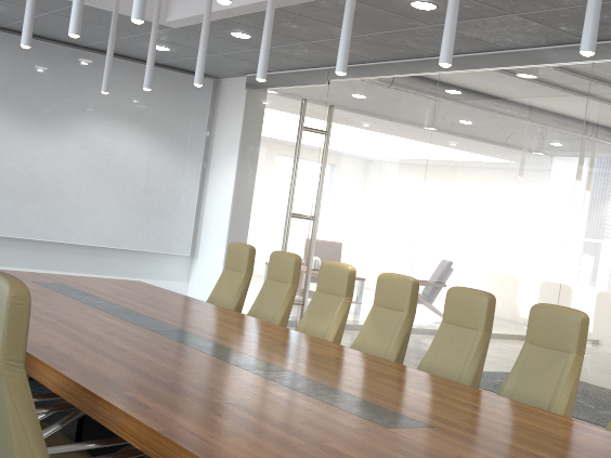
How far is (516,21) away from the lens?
7.59 m

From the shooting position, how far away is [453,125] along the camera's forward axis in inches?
367

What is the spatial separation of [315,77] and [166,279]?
3.92 meters

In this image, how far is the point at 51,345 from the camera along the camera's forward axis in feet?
16.3

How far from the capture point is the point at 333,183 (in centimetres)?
1099

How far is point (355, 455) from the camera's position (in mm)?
3414

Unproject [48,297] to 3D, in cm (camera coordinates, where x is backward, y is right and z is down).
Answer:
(-708, -184, 49)

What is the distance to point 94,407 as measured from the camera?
3921 mm

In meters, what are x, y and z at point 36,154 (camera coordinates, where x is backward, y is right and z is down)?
(-12.40, -3.35, -0.93)

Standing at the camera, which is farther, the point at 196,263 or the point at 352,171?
the point at 196,263

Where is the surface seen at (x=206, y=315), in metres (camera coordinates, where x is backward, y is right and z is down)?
(-7.22, -0.73, 0.65)

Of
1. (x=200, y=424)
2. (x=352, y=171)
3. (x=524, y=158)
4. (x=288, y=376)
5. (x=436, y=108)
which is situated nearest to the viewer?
(x=200, y=424)

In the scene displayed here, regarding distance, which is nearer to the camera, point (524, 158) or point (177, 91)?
point (524, 158)

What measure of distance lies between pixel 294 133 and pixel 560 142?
440 cm

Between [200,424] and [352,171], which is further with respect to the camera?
[352,171]

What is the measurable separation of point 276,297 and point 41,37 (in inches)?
235

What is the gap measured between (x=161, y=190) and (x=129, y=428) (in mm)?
9868

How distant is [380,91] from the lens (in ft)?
34.2

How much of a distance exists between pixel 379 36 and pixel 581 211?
260 cm

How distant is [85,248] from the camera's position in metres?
13.0

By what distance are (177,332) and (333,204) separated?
5.10 meters

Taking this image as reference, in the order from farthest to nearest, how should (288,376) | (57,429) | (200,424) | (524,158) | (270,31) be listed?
(524,158), (270,31), (288,376), (57,429), (200,424)

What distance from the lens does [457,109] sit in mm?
9304
